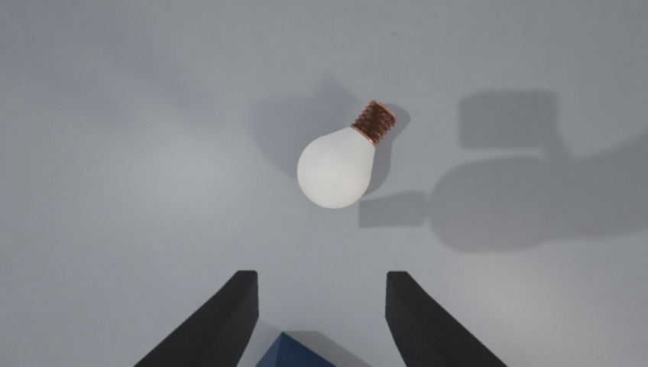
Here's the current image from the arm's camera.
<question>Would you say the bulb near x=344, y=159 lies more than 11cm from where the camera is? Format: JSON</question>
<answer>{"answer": true}</answer>
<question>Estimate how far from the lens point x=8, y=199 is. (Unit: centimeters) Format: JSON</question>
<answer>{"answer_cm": 22}</answer>
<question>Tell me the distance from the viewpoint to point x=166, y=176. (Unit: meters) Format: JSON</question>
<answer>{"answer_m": 0.22}</answer>
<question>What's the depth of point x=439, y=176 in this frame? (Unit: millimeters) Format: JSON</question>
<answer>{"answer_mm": 218}</answer>
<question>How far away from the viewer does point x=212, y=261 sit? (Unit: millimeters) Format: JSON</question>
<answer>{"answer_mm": 225}</answer>
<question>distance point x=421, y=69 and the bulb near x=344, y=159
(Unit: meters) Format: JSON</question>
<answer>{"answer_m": 0.12}</answer>
